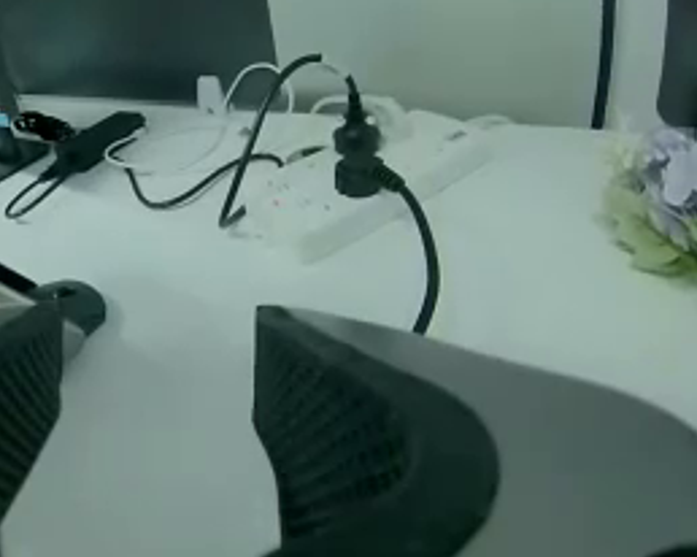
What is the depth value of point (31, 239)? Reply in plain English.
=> The scene depth at point (31, 239) is 0.310 m.
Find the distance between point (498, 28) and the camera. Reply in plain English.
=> In this image, the depth of point (498, 28) is roughly 0.590 m.
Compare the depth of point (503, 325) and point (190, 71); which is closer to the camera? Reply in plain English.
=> Between point (503, 325) and point (190, 71), the one closer to the camera is point (503, 325).
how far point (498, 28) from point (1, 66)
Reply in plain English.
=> The vector from point (498, 28) to point (1, 66) has a length of 0.682 m.
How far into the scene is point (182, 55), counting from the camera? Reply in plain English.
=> Looking through the camera, point (182, 55) is about 0.462 m away.
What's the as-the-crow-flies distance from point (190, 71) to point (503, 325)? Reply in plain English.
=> The real-world distance between point (190, 71) and point (503, 325) is approximately 0.472 m.
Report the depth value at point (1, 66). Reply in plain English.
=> The depth of point (1, 66) is 0.217 m.
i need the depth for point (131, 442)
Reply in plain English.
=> Seen from the camera, point (131, 442) lies at a depth of 0.203 m.
